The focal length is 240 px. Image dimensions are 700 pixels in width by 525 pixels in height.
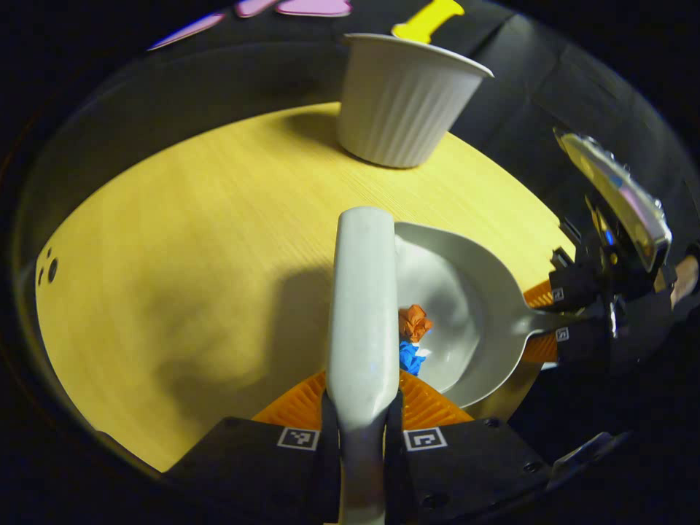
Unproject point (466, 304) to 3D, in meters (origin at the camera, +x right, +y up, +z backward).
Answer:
(0.124, -0.051, -0.224)

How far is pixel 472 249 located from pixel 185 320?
0.296 metres

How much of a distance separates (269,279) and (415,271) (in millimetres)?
145

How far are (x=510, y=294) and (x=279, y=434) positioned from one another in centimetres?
23.9

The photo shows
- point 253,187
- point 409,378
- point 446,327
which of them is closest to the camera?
point 409,378

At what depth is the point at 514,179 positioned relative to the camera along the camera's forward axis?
45.3 centimetres

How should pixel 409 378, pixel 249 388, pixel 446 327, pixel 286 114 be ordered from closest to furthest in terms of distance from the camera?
pixel 409 378 → pixel 249 388 → pixel 446 327 → pixel 286 114

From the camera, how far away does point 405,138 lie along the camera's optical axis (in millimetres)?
292

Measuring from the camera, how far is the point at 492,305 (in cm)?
21.5

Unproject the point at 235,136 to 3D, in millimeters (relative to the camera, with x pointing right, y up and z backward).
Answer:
(-214, 266, -337)

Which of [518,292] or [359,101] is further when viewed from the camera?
[359,101]

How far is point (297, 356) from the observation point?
192 millimetres

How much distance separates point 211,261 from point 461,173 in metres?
0.453

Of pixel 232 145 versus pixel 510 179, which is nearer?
pixel 232 145

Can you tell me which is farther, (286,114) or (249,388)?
(286,114)

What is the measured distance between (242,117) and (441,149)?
0.438 meters

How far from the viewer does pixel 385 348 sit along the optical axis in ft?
0.355

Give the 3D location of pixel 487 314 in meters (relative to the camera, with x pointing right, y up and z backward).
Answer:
(0.149, -0.064, -0.216)

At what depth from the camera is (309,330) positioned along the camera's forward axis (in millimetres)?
207

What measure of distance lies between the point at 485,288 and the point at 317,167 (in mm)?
293

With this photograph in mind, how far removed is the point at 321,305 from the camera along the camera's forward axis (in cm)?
22.1

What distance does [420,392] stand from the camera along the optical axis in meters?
0.103

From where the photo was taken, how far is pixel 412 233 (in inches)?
8.35
